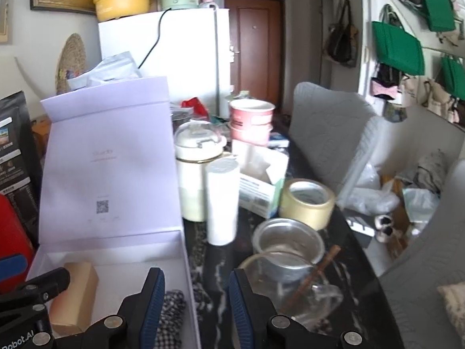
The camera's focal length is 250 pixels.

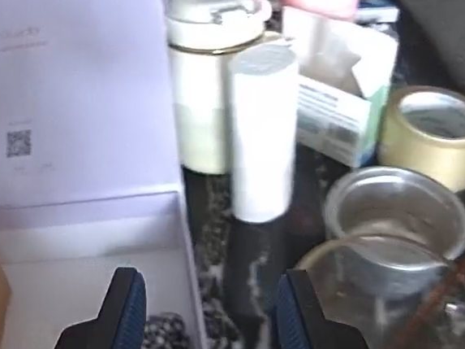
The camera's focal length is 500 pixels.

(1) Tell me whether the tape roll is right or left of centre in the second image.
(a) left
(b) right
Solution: b
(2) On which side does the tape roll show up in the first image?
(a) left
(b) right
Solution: b
